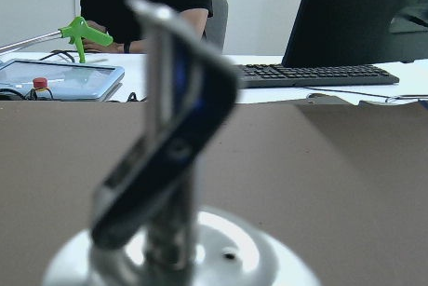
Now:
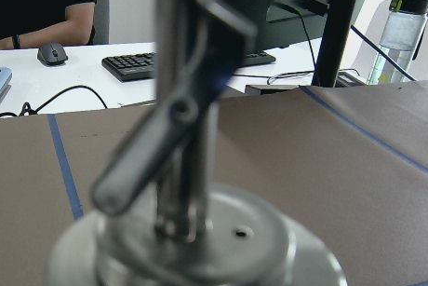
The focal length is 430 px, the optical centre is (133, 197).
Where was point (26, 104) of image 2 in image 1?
[132, 94]
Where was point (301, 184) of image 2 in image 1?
[404, 191]
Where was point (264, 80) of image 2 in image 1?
[382, 99]
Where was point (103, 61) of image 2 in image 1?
hidden
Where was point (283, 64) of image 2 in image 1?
[407, 86]
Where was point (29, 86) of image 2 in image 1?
[139, 85]
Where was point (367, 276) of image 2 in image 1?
out of view
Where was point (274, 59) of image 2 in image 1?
[396, 80]
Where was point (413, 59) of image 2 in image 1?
out of view
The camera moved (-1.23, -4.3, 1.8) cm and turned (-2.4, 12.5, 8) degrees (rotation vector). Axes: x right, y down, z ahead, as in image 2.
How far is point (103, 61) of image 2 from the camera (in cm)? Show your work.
In image 1: hidden, so can't triangulate
Estimated depth ≈ 108.7 cm
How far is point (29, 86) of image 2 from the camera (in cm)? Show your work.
In image 1: (139, 85)
Lens distortion: small
Without the rotation = (139, 85) rotated by (2.4, -12.5, -8) degrees = (26, 69)
Disparity in y = 69 - 86 = -17 px
Pixels from centre = 69 - 197 = -128 px
Depth = (focal length × move down - pixels from centre × move ahead) / disparity = (430 × (-4.3) - (-128) × 1.8) / (-17) = (-1849 - (-230.4)) / (-17) = -1618.6 / (-17) = 95.2 cm
